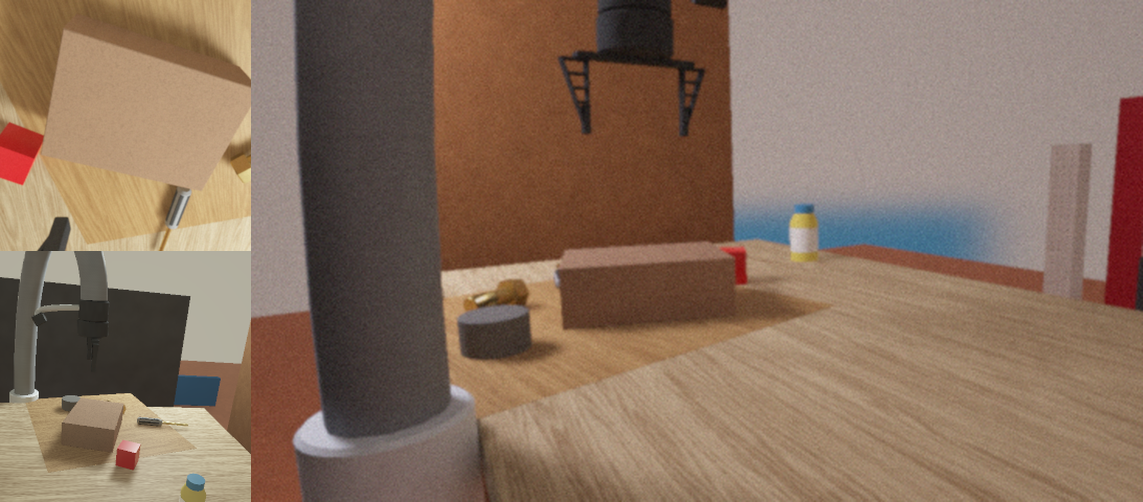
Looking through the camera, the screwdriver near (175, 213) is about 380 millimeters away.
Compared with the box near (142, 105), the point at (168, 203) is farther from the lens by 151 millimeters.
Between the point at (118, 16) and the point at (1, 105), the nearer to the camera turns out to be the point at (118, 16).
